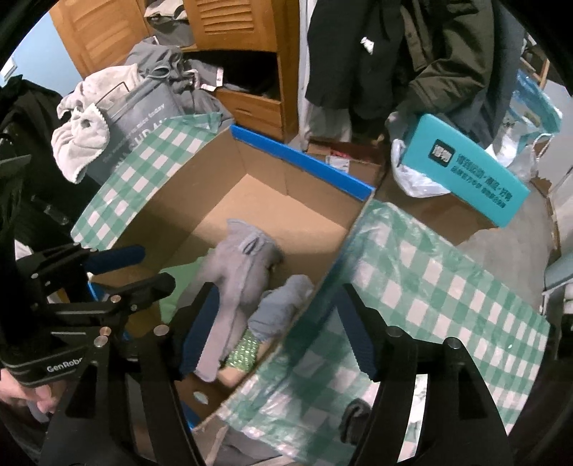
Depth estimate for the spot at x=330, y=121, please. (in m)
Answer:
about 0.686 meters
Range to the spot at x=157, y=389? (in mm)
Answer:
about 46 millimeters
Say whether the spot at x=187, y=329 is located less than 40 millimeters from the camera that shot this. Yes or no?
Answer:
no
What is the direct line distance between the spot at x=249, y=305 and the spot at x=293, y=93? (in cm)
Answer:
about 72.6 centimeters
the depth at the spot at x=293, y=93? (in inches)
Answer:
about 26.6 inches
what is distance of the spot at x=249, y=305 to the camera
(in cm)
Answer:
about 24.9 centimeters
